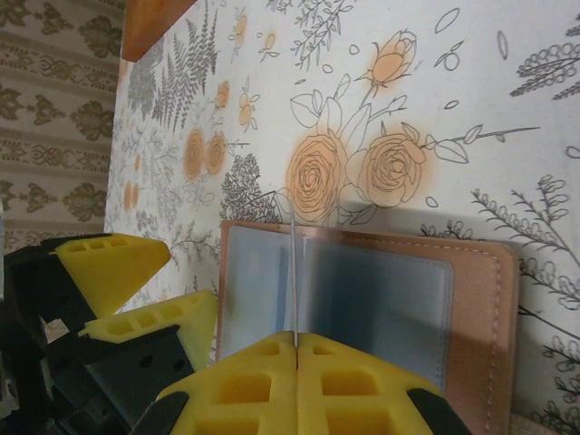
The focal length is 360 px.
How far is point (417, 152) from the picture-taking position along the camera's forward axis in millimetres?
115

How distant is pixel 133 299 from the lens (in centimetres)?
39.1

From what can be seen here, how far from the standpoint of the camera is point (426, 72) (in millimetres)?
114

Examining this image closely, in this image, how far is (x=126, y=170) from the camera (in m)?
0.46

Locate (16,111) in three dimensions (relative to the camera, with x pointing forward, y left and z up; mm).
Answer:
(541, 427, 164)

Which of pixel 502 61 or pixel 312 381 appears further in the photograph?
pixel 502 61

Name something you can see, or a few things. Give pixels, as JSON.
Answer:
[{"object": "credit cards", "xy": [294, 263]}]

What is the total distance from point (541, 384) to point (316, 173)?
105 mm

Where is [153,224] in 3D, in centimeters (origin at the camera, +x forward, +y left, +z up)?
(34.4, 13.6, -0.7)

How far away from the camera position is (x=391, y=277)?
0.11 m

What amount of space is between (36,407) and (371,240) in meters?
0.15

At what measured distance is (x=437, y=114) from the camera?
0.362 ft

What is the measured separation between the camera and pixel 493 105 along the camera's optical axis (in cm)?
9.7

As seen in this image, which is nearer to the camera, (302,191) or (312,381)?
(312,381)

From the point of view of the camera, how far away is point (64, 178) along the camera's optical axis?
587mm

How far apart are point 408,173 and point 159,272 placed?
0.27 meters

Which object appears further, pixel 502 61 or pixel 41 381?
pixel 41 381

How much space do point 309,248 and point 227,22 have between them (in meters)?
0.18
